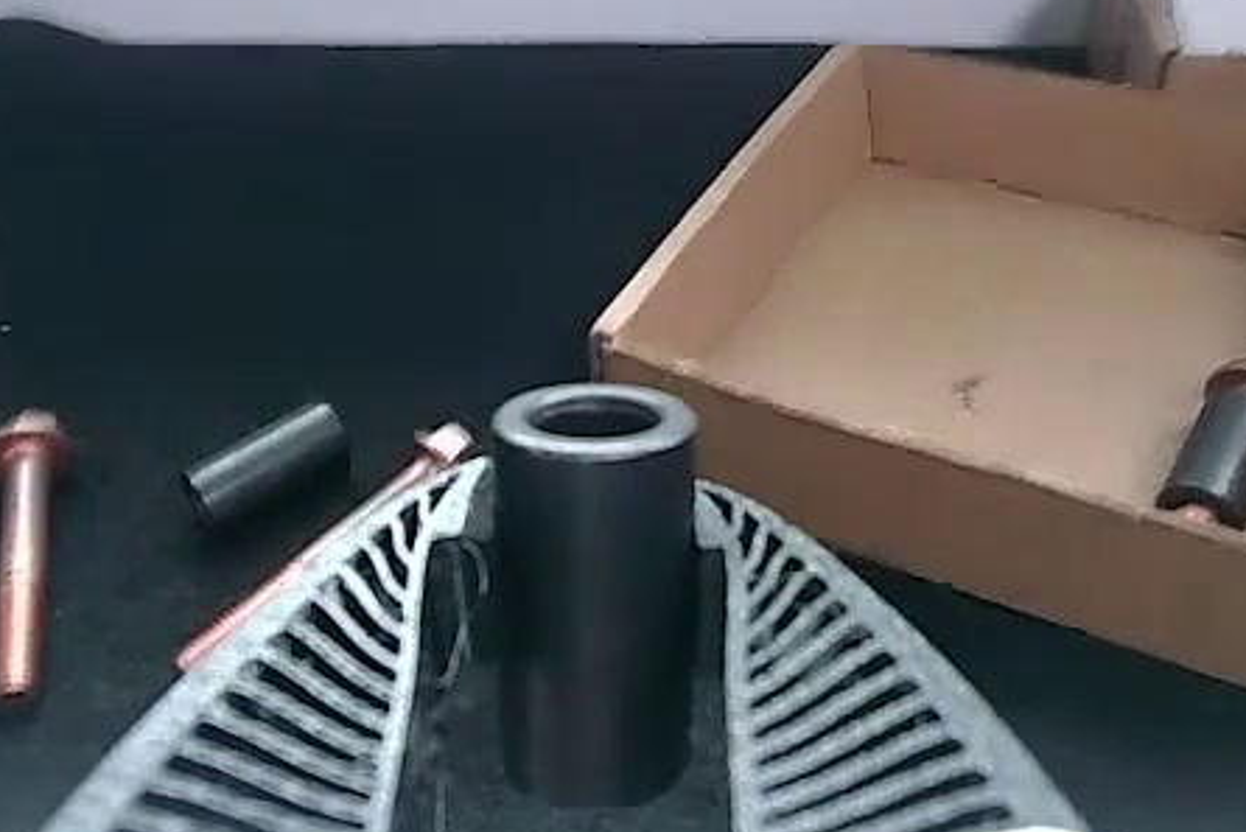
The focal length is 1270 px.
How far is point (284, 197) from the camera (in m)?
0.408
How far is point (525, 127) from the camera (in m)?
0.434
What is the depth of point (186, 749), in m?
0.090
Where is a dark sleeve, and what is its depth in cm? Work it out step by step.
Location: (589, 592)
Edge pixels: (593, 384), (599, 804)
Apparent size = √((599 − 593)² + (804 − 384)²) = 420 px
Physical size ≈ 4.0 cm
Depth = focal length × physical size / apparent size = 1270 × 4.0 / 420 = 12.1 cm
